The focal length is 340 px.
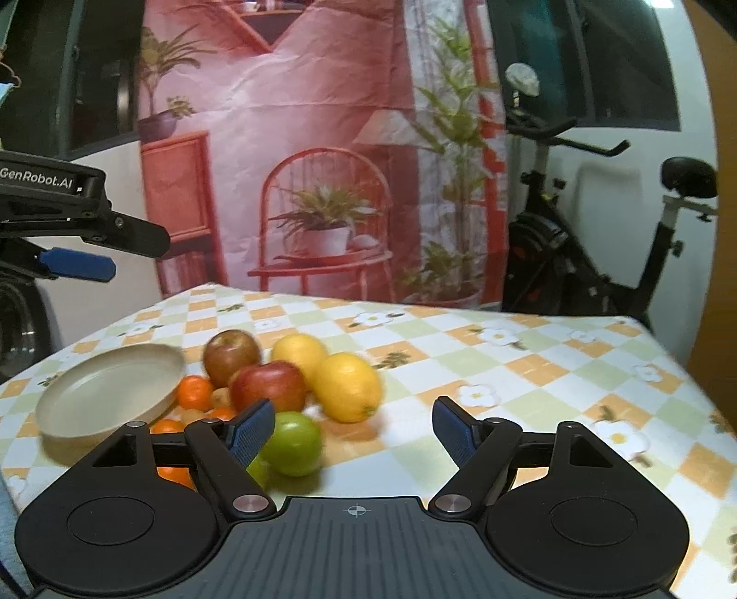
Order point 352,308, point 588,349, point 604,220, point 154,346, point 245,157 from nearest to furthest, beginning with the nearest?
point 588,349 < point 154,346 < point 352,308 < point 245,157 < point 604,220

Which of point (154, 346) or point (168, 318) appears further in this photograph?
point (168, 318)

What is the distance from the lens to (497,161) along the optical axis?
3.644 feet

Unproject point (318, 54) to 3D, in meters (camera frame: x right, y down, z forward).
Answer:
(-0.103, -0.804, 0.800)

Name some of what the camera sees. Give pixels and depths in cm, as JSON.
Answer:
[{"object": "green apple", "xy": [293, 443], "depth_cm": 20.6}, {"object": "table", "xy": [530, 369], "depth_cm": 32.7}, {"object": "empty plate", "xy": [111, 392], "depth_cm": 31.7}]

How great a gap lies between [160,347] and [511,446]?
0.409 meters

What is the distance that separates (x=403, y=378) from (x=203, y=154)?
843 mm

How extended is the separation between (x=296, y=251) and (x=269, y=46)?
655 mm

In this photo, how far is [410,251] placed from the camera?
1130 millimetres

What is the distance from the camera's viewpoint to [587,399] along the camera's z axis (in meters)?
0.262

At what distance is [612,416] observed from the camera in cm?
23.2

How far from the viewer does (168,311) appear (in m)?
0.586

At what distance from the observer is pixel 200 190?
33.20 inches

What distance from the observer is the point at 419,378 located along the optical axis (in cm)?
33.5

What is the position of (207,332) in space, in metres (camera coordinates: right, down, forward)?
(-0.219, 0.016, 0.484)

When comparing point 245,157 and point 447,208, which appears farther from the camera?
point 447,208

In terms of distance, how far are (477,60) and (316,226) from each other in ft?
2.954

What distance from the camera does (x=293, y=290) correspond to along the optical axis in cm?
104.5
